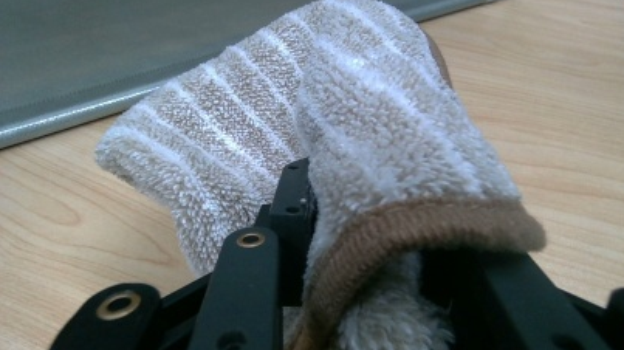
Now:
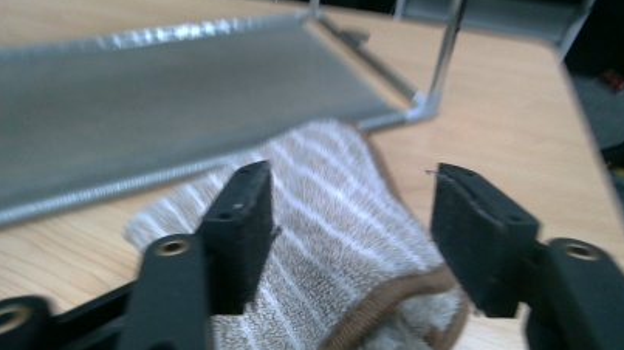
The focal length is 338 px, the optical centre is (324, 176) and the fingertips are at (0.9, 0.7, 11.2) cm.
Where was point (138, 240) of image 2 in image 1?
[129, 166]
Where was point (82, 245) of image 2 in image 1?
[63, 175]
